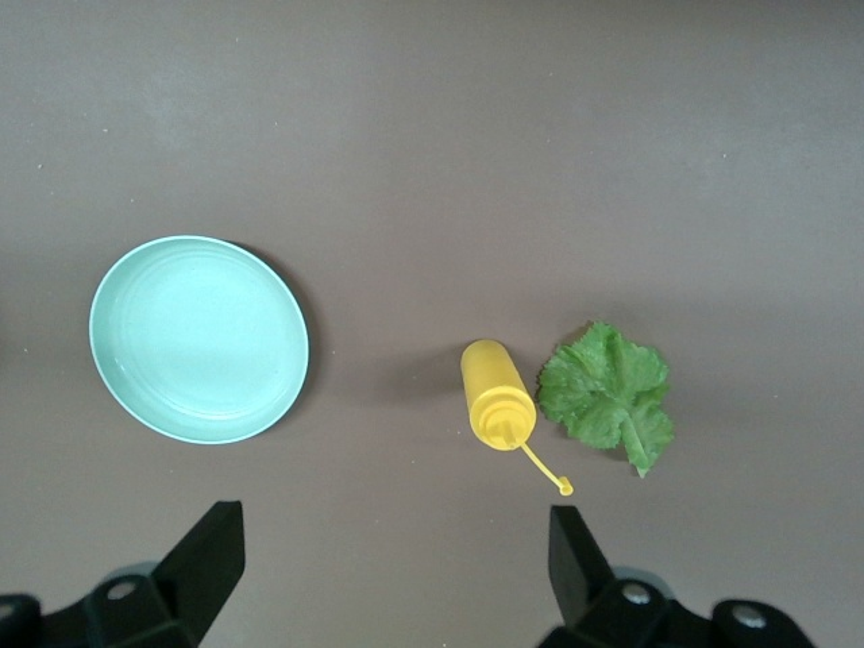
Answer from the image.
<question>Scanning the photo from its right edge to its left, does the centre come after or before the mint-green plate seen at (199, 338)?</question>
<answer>before</answer>
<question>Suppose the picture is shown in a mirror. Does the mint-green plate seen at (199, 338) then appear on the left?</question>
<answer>no</answer>
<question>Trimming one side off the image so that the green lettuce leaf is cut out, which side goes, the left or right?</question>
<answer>right</answer>
